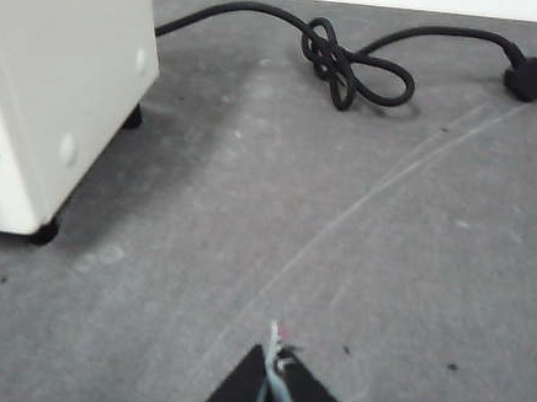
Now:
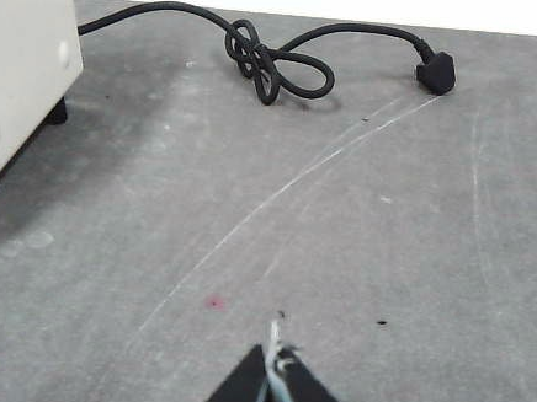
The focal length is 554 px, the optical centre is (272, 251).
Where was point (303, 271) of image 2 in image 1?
[370, 302]
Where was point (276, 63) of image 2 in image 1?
[353, 66]
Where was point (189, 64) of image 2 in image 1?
[263, 62]
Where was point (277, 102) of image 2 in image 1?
[352, 108]
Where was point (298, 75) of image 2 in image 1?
[376, 81]
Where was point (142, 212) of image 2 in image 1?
[210, 228]
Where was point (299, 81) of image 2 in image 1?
[377, 88]
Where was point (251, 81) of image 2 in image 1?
[326, 84]
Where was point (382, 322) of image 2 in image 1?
[452, 367]
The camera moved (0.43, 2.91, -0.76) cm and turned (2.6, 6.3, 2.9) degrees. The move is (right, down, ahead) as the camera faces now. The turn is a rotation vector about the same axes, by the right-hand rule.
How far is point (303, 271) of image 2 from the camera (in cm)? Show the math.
Same point in image 1: (370, 302)
Lens distortion: small
Without the rotation = (370, 302) rotated by (-2.6, -6.3, -2.9) degrees = (312, 323)
Shift in y = 323 - 271 = 52 px
Pixels from centre = 323 - 251 = 72 px
Depth = (focal length * move down - pixels from centre * move ahead) / shift = (554 * 2.91 - 72 * (-0.76)) / 52 = (1612.14 - (-54.72)) / 52 = 1666.86 / 52 = 32.1 cm
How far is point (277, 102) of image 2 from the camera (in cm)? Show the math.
Same point in image 1: (352, 108)
Lens distortion: small
Without the rotation = (352, 108) rotated by (-2.6, -6.3, -2.9) degrees = (284, 133)
Shift in y = 133 - 102 = 31 px
Pixels from centre = 133 - 251 = -118 px
Depth = (focal length * move down - pixels from centre * move ahead) / shift = (554 * 2.91 - (-118) * (-0.76)) / 31 = (1612.14 - 89.68) / 31 = 1522.46 / 31 = 49.1 cm
